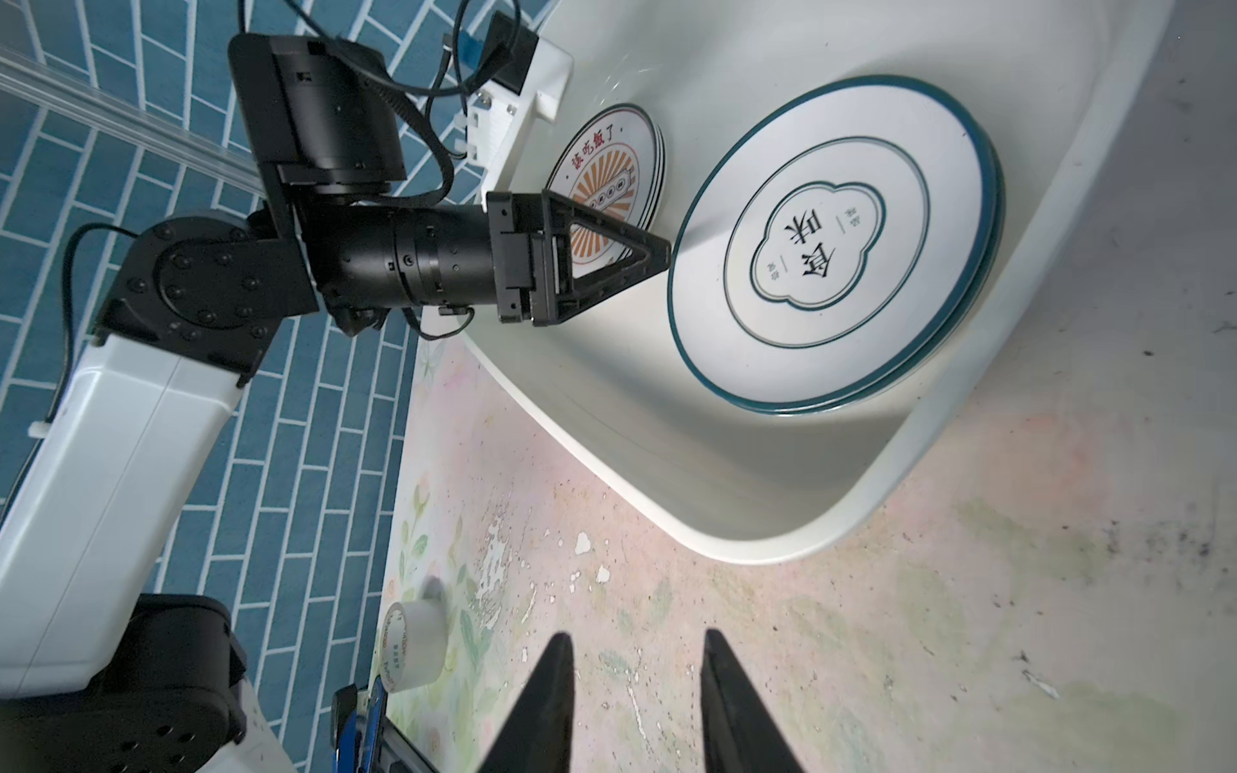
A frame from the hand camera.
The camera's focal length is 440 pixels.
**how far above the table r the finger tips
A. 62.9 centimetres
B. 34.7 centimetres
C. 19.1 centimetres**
C. 19.1 centimetres

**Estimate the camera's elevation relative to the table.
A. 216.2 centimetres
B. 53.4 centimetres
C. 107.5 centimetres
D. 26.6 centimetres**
D. 26.6 centimetres

